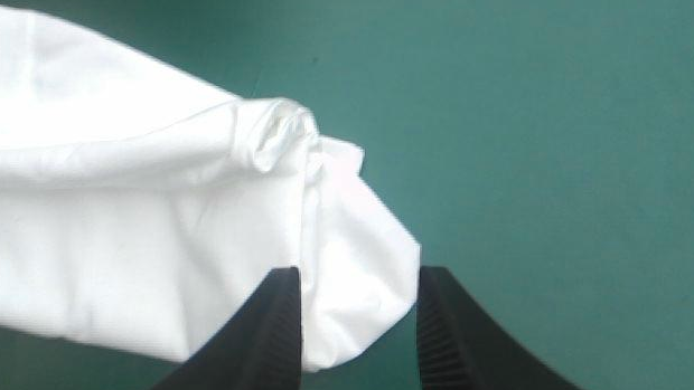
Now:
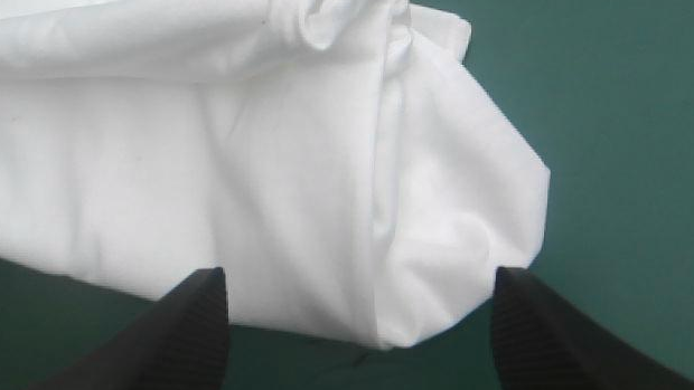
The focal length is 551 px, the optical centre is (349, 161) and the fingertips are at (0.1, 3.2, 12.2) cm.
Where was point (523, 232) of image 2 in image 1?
[404, 287]
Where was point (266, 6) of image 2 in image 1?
[229, 145]
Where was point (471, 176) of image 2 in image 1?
[367, 249]
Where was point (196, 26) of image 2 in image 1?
[180, 153]
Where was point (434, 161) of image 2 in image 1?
[342, 241]
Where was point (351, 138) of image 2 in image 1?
[284, 226]
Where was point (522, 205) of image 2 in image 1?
[402, 268]
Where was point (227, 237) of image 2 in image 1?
[194, 300]
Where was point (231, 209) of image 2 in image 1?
[196, 279]
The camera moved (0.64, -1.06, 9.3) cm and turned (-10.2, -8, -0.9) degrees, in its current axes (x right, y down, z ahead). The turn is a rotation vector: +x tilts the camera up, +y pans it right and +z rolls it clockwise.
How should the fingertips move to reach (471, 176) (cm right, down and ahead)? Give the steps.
In image 1: (367, 249)
Lens distortion: small
Without the rotation = (367, 249) rotated by (10.2, 8, 0.9) degrees = (444, 151)
Shift in x = 444 - 471 = -27 px
Pixels from centre = 444 - 349 = 95 px
Depth = (focal length × move right - pixels from centre × move ahead) / shift = (551 × 0.64 - 95 × 9.3) / (-27) = (352.64 - 883.5) / (-27) = -530.86 / (-27) = 19.7 cm
Right of the camera = (x - centre x) × depth / focal length = (471 - 349) × 19.7 / 551 = 4.4 cm
Down from the camera = (y - centre y) × depth / focal length = (176 - 161) × 19.7 / 551 = 0.5 cm
Offset = (right, down, depth) - fingertips = (4.4, 0.5, 19.7) - (0.1, 3.2, 12.2) = (4.3, -2.7, 7.5) cm
Between the fingers? no
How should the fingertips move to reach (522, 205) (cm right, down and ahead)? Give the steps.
In image 1: (402, 268)
Lens distortion: small
Without the rotation = (402, 268) rotated by (10.2, 8, 0.9) degrees = (479, 171)
Shift in x = 479 - 522 = -43 px
Pixels from centre = 479 - 349 = 130 px
Depth = (focal length × move right - pixels from centre × move ahead) / shift = (551 × 0.64 - 130 × 9.3) / (-43) = (352.64 - 1209) / (-43) = -856.36 / (-43) = 19.9 cm
Right of the camera = (x - centre x) × depth / focal length = (522 - 349) × 19.9 / 551 = 6.2 cm
Down from the camera = (y - centre y) × depth / focal length = (205 - 161) × 19.9 / 551 = 1.6 cm
Offset = (right, down, depth) - fingertips = (6.2, 1.6, 19.9) - (0.1, 3.2, 12.2) = (6.1, -1.6, 7.7) cm
Between the fingers? no
